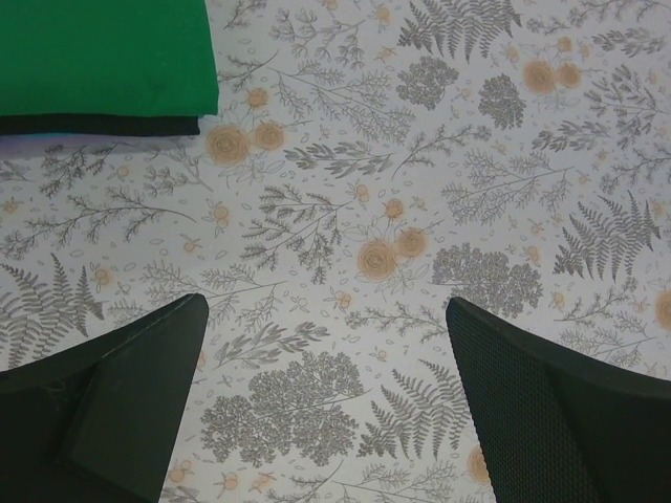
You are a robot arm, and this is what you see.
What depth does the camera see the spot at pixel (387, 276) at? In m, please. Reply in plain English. The spot at pixel (387, 276) lies at roughly 0.411 m from the camera.
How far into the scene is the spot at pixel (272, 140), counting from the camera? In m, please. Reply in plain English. From the viewpoint of this photo, the spot at pixel (272, 140) is 0.398 m away.
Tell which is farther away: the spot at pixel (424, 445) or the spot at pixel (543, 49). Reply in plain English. Depth comparison of the spot at pixel (424, 445) and the spot at pixel (543, 49): the farther is the spot at pixel (543, 49).
